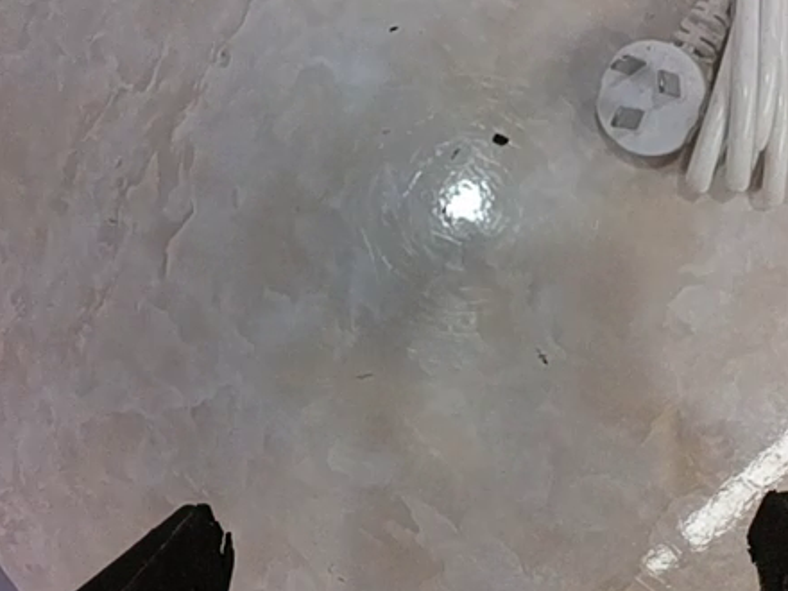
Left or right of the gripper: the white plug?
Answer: Right.
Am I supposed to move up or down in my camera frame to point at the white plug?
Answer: Up.
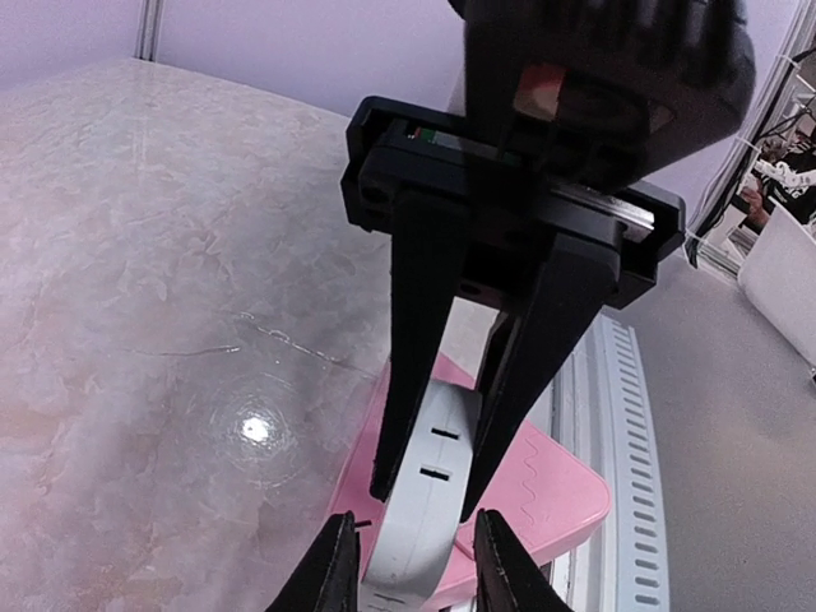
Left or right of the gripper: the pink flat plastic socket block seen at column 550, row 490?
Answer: Right.
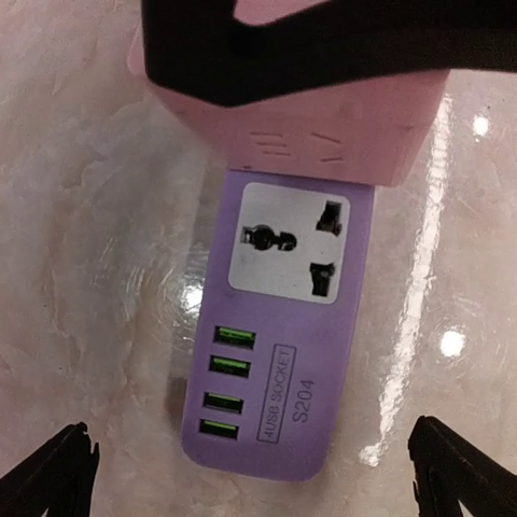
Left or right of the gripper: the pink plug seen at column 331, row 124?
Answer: Right.
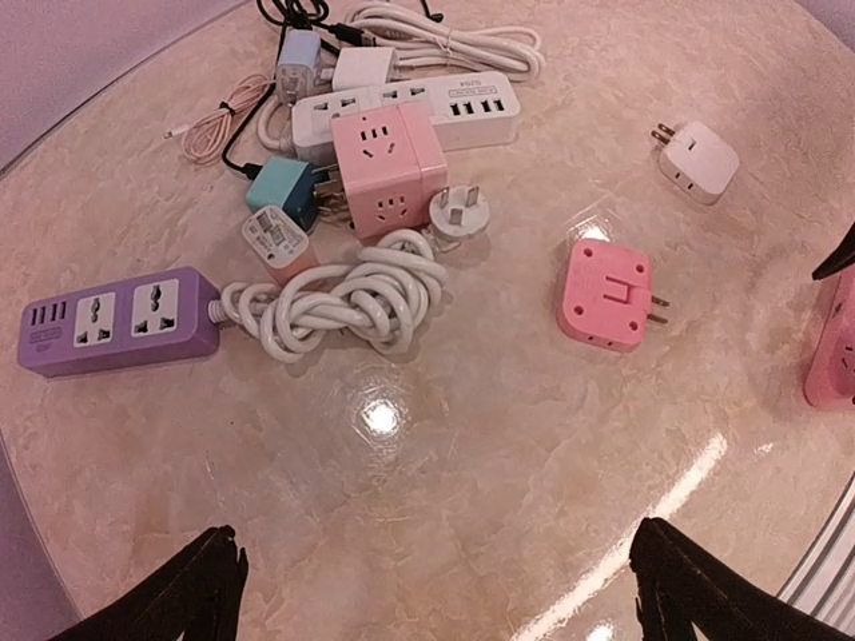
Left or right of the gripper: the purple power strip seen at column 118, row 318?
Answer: Left.
